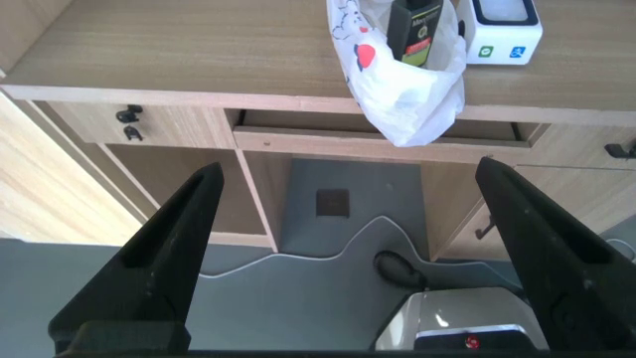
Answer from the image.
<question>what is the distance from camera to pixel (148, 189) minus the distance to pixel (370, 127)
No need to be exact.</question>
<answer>238 millimeters.</answer>
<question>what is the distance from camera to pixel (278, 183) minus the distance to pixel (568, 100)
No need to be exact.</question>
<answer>561 millimeters.</answer>
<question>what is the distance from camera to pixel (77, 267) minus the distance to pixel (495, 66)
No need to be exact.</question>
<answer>577 millimeters.</answer>
